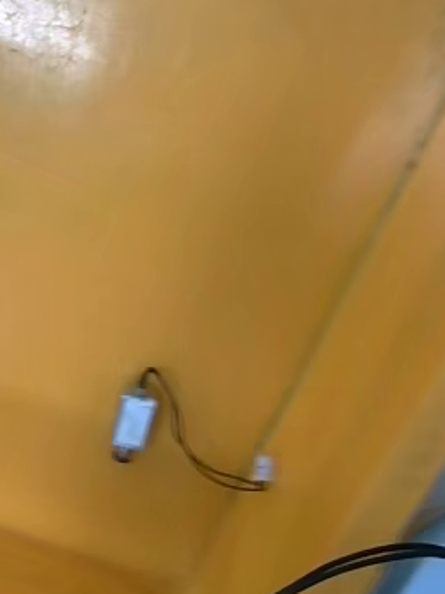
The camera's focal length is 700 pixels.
What's the distance to the spot at pixel [330, 109] from the camera position? (Unit: inches)
=> approx. 8.5 in
What's the distance to the spot at pixel [52, 169] from the camera position? (Unit: inches)
=> approx. 8.3 in
What's the distance to the spot at pixel [121, 286] from the camera position? (Unit: inches)
=> approx. 8.8 in
What's the distance to the spot at pixel [153, 155] from the camera position? (Unit: inches)
=> approx. 8.4 in
